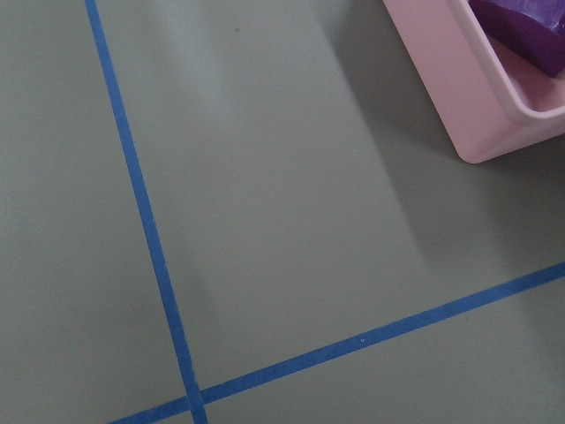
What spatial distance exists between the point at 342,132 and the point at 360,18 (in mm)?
111

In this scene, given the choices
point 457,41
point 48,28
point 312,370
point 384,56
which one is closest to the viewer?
point 457,41

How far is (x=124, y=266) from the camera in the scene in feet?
1.060

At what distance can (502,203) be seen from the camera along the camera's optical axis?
1.053 feet

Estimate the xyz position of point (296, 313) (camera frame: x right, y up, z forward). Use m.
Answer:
(0.010, -0.074, 0.309)

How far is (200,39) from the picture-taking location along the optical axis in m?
0.369

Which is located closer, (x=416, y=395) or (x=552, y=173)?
(x=416, y=395)

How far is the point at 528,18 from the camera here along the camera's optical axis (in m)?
0.317

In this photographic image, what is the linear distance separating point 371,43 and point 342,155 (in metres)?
0.108

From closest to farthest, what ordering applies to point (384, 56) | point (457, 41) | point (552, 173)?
point (457, 41) → point (552, 173) → point (384, 56)

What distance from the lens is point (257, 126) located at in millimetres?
346

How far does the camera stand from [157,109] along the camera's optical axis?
0.354m

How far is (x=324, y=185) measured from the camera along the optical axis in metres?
0.331

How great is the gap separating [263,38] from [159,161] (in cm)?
14.3

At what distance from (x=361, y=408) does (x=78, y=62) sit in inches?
14.69

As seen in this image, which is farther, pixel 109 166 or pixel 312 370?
pixel 109 166

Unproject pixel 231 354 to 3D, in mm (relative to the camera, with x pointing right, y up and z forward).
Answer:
(-38, -104, 304)

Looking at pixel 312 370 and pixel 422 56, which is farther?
pixel 422 56

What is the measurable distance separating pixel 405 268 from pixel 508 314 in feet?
0.264

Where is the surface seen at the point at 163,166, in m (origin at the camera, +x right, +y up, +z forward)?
(-0.099, 0.040, 0.342)

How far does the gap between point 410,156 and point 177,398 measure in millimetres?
258

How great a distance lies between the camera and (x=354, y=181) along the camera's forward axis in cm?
33.1

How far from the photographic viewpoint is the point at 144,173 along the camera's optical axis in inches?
13.42
